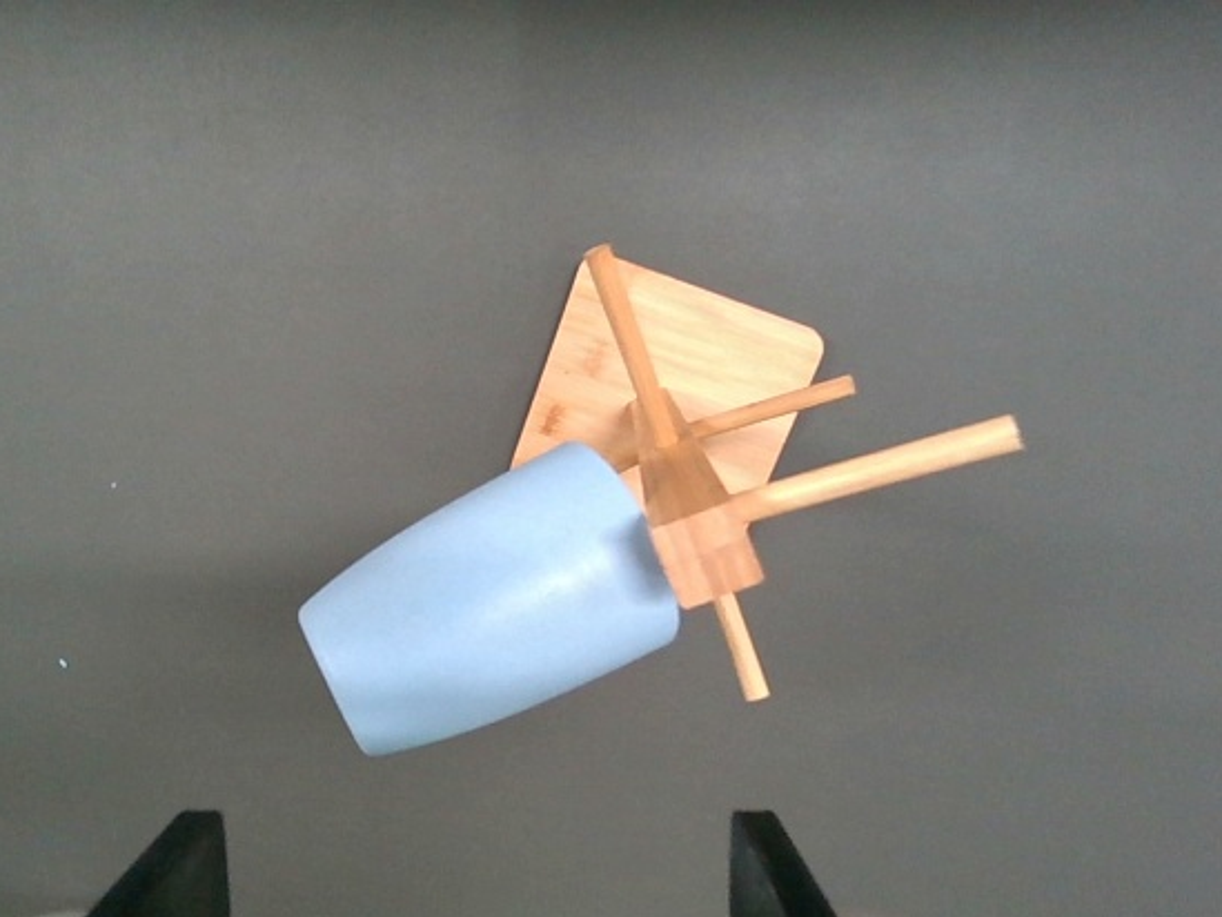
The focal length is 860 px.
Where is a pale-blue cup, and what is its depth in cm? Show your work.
Location: (528, 588)
Opposite edges: (441, 511), (538, 704)
Apparent size = √((538 − 441)² + (704 − 511)²) = 216 px
Real size ≈ 6.9 cm
Distance = focal length × real size ÷ apparent size = 860 × 6.9 ÷ 216 = 27.5 cm
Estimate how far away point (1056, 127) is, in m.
0.498
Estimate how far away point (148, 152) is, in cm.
55.8
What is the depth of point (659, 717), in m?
0.613
